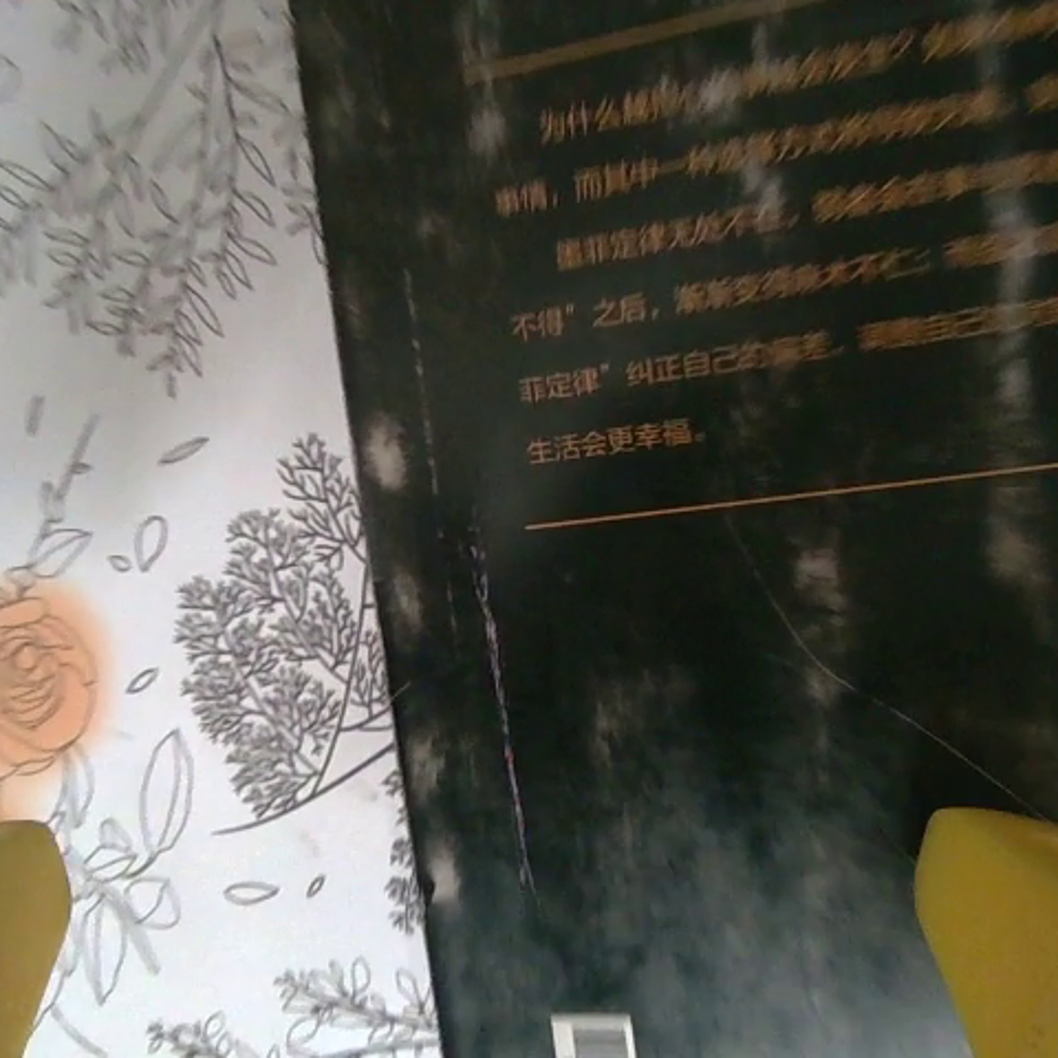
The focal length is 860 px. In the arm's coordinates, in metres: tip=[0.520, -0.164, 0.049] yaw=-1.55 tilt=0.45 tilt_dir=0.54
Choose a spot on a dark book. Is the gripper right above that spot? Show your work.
Dark book: pixel (761, 552)
Where the gripper would land: (517, 806)
Error right in the image ~ 0.029 m
Error up in the image ~ 0.031 m
Image right, in the arm's axes = (cos(yaw), sin(yaw)) = (cos(-1.55), sin(-1.55)) = (0.021, -1.000)
Image up, in the arm's axes = (-sin(yaw), cos(yaw)) = (1.000, 0.021)
Move = error right * image right + error up * image up = 0.029 * (0.021, -1.000) + 0.031 * (1.000, 0.021) = (0.032, -0.028) m
Target = tip + move = (0.520, -0.164) + (0.032, -0.028) = (0.552, -0.192) m
Distance to move = sqrt(0.032**2 + (-0.028)**2) = 0.043 m
Lined up (within 0.02 m)? 0.043 >= 0.02, so no
